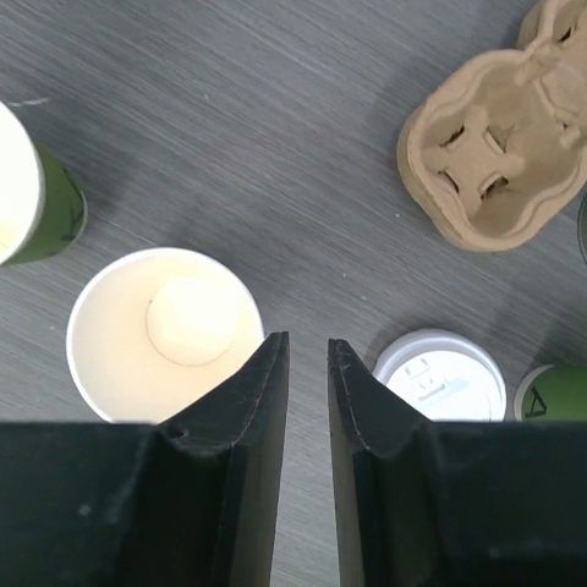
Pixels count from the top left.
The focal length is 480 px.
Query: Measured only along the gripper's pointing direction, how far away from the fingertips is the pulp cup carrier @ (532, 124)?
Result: 19.4 cm
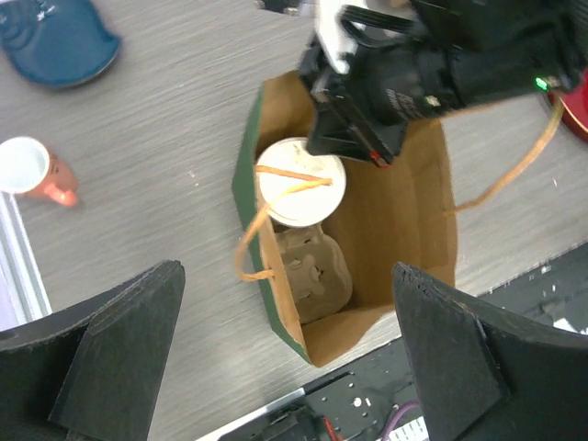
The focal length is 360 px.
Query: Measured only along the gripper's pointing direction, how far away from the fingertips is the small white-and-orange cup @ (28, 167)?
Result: 25.1 cm
